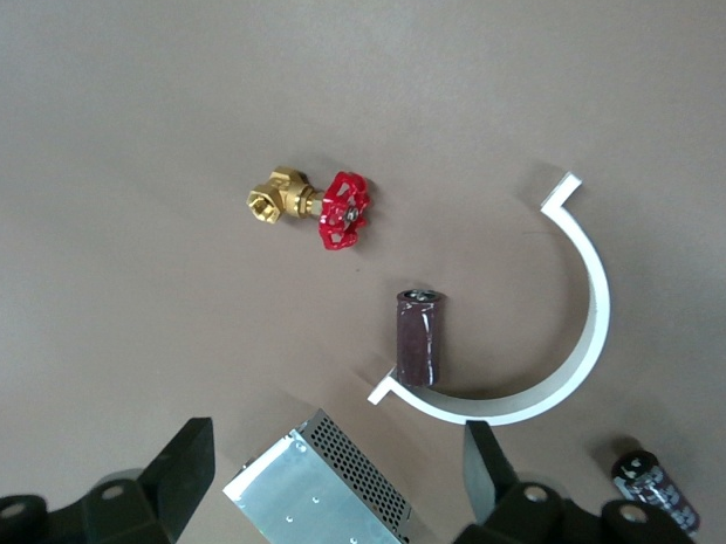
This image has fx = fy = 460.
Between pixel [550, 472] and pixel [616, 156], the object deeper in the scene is pixel [550, 472].
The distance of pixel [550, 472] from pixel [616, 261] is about sixteen centimetres.
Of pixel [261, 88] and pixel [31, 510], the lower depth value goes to pixel [31, 510].
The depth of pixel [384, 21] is twenty-eight centimetres.
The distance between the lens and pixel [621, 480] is twenty-eight centimetres.
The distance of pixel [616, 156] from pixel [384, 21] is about sixteen centimetres.
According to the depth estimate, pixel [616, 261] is twenty-seven centimetres from the camera.
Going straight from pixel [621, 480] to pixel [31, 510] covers thirty-one centimetres.
